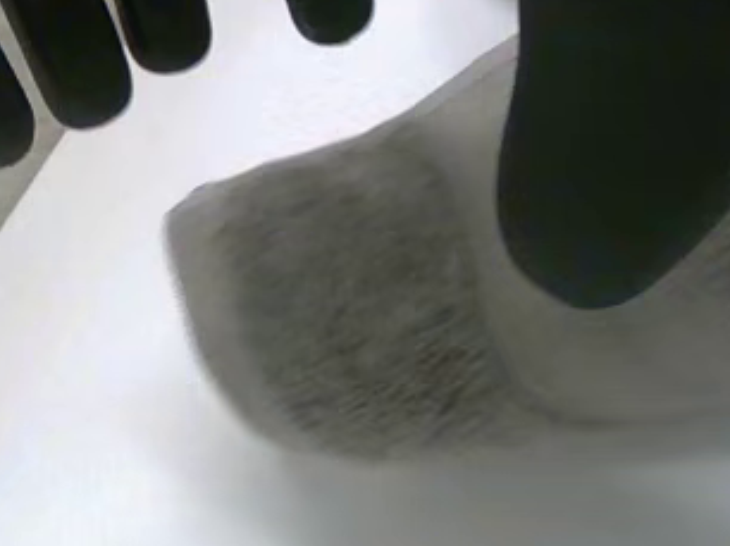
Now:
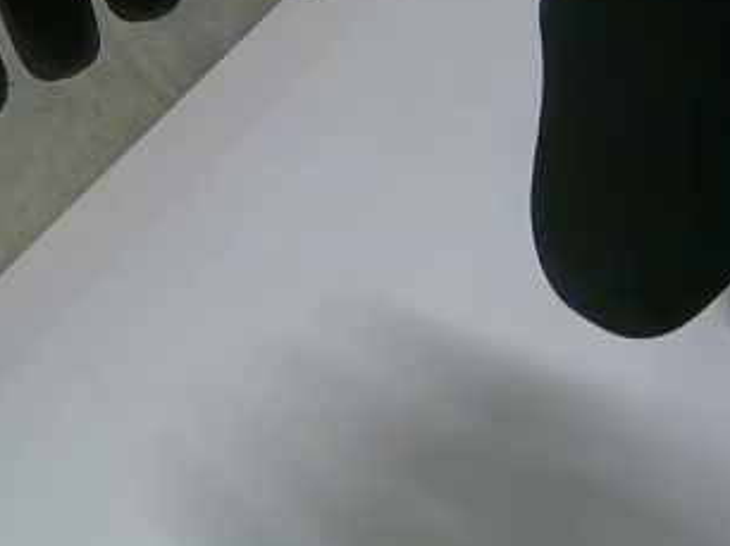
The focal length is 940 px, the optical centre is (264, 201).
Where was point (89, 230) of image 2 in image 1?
[84, 176]
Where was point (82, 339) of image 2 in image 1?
[132, 287]
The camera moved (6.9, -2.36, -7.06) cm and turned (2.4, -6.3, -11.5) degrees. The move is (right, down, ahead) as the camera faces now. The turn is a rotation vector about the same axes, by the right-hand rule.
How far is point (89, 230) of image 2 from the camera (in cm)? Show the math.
Match in image 1: (84, 176)
Lens distortion: small
Without the rotation = (84, 176) rotated by (-2.4, 6.3, 11.5) degrees = (193, 191)
Parallax in x = 193 - 89 = 104 px
Pixels from centre = 193 - 264 = -71 px
Depth = (focal length × move right - pixels from centre × move ahead) / parallax = (940 × 6.9 - (-71) × (-7.06)) / 104 = (6486 - 501.26) / 104 = 5984.74 / 104 = 57.5 cm
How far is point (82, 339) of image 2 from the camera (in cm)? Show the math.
Match in image 1: (132, 287)
Lens distortion: small
Without the rotation = (132, 287) rotated by (-2.4, 6.3, 11.5) degrees = (217, 308)
Parallax in x = 217 - 82 = 135 px
Pixels from centre = 217 - 264 = -47 px
Depth = (focal length × move right - pixels from centre × move ahead) / parallax = (940 × 6.9 - (-47) × (-7.06)) / 135 = (6486 - 331.82) / 135 = 6154.18 / 135 = 45.6 cm
